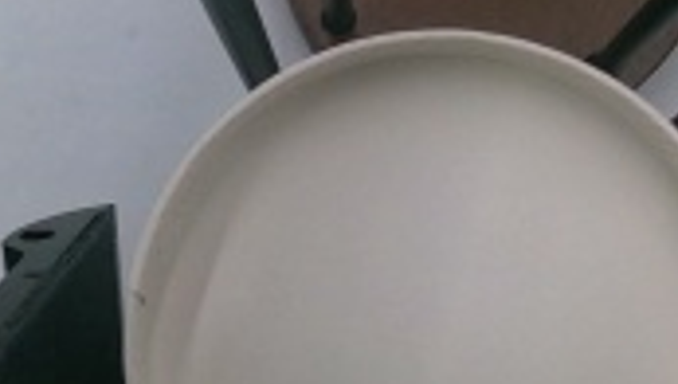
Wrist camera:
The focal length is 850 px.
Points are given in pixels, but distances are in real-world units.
Kindly provide the distance between the spot at pixel <221, 146> and the spot at pixel <244, 280>. A rough figure will do.
About 11 mm apart.
Can you tell how far the spot at pixel <244, 280> is from the camera? A rough figure will do.
The depth is 71 mm.
Depth estimate for the spot at pixel <640, 237>, please. A rough figure will do.
It's 68 mm away.
At what distance from the camera does the spot at pixel <221, 146> appear? A rough figure will do.
Close to 70 mm.
